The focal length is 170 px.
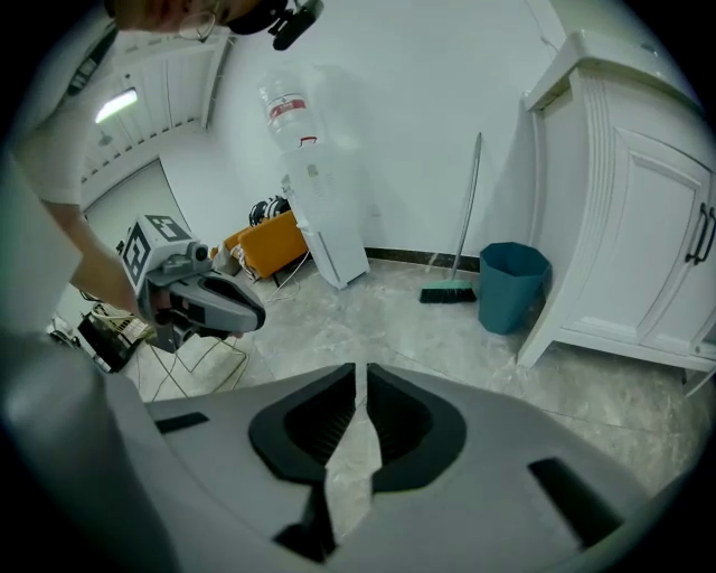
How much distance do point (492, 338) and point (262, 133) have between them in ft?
7.48

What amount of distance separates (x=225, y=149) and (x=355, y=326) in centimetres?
331.4

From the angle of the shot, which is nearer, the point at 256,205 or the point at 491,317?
the point at 491,317

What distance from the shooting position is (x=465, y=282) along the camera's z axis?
0.69 meters

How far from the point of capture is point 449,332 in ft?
2.05

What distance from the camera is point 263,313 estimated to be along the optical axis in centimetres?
18.5

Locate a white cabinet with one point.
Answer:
[627,223]

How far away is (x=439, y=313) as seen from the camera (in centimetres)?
72.0

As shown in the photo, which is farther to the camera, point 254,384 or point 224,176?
point 224,176

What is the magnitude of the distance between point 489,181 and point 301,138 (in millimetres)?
954

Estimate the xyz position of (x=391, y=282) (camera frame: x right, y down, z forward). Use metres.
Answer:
(0.195, 0.009, 1.024)

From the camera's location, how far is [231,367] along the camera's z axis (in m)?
0.81

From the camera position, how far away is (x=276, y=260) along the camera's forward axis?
1381mm

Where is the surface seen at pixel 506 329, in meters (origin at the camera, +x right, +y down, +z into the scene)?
(0.545, 0.180, 0.501)

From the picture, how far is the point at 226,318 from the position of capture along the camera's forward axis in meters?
0.15

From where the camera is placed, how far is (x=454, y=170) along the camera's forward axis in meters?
0.63

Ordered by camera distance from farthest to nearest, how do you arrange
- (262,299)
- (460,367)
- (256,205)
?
1. (256,205)
2. (262,299)
3. (460,367)

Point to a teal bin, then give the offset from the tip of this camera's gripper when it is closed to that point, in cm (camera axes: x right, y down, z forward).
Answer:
(512,285), offset (44.3, -3.9, 27.8)

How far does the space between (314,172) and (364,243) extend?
658 mm
